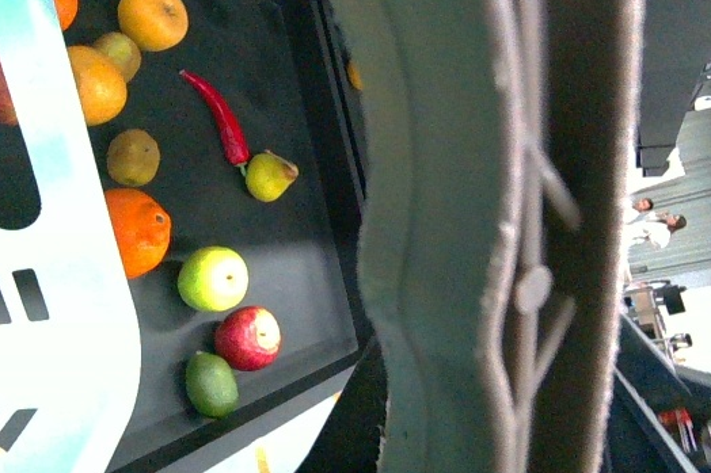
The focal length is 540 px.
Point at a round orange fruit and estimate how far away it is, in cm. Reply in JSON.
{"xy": [141, 222], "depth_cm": 53.4}
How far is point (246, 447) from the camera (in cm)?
6.7
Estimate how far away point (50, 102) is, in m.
0.194
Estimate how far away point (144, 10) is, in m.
0.632
